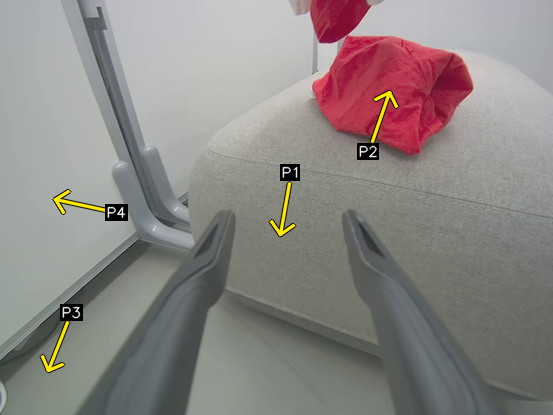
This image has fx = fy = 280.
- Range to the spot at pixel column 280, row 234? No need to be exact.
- 335 millimetres
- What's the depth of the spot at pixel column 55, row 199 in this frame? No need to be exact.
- 479 millimetres
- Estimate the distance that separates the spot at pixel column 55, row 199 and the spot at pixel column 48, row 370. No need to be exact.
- 287 millimetres
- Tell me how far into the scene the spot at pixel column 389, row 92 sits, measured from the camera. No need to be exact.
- 267 millimetres
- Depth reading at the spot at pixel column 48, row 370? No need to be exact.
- 485 millimetres
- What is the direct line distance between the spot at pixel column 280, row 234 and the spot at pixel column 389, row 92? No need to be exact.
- 194 millimetres
